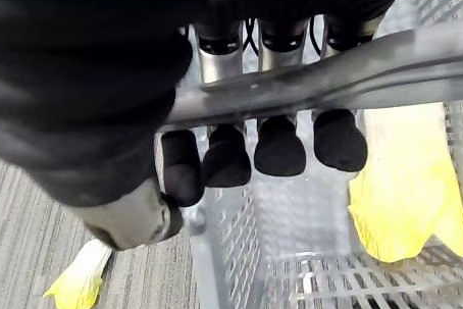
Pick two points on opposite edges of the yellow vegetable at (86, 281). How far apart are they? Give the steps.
Real size ≈ 9.4 cm
Edge pixels: (68, 266), (98, 291)
Size in pixels = √((98 - 68)² + (291 - 266)²) = 39 px
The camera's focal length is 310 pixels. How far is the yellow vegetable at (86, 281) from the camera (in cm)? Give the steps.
Depth = focal length × real size / size in pixels = 310 × 9.4 / 39 = 74.7 cm
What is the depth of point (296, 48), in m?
0.11
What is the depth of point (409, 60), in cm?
7.8
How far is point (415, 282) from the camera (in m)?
0.26
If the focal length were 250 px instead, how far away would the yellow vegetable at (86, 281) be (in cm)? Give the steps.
Depth = focal length × real size / size in pixels = 250 × 9.4 / 39 = 60.3 cm
